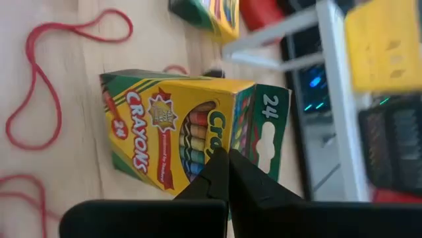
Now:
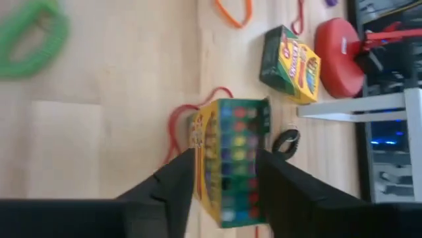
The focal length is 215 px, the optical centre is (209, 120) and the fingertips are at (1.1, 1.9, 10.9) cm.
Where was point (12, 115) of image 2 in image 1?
out of view
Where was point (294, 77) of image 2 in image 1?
[209, 5]
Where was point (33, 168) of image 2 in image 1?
out of view
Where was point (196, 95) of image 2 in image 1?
[73, 14]
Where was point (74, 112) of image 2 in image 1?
out of view
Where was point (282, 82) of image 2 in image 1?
[196, 11]
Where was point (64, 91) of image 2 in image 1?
out of view
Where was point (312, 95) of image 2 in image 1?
[233, 30]
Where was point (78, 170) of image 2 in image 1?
out of view
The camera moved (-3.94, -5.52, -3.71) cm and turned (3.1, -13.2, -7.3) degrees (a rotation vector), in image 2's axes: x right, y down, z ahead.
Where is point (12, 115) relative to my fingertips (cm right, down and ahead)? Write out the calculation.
Same point in image 1: out of view, so can't triangulate
Depth by eye ≈ 13.7 cm
Right of the camera = (x - centre x) * depth / focal length = (12 - 209) * 13.7 / 215 = -12.6 cm
Down from the camera = (y - centre y) * depth / focal length = (115 - 120) * 13.7 / 215 = -0.3 cm
From the fingertips = (right, down, depth) - fingertips = (-12.6, -0.3, 13.7) - (1.1, 1.9, 10.9) = (-13.7, -2.2, 2.8) cm
Between the fingers? no
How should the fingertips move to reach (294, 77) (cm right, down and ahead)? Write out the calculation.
Same point in image 1: (209, 5)
Lens distortion: small
Without the rotation = (209, 5) rotated by (-3.1, 13.2, 7.3) degrees = (273, 20)
Parallax in y = 20 - 77 = -57 px
Pixels from centre = 20 - 120 = -100 px
Depth = (focal length * move down - pixels from centre * move ahead) / parallax = (215 * (-5.52) - (-100) * (-3.71)) / (-57) = (-1186.8 - 371) / (-57) = -1557.8 / (-57) = 27.3 cm
Right of the camera = (x - centre x) * depth / focal length = (294 - 209) * 27.3 / 215 = 10.8 cm
Down from the camera = (y - centre y) * depth / focal length = (77 - 120) * 27.3 / 215 = -5.5 cm
From the fingertips = (right, down, depth) - fingertips = (10.8, -5.5, 27.3) - (1.1, 1.9, 10.9) = (9.7, -7.4, 16.4) cm
Between the fingers? no
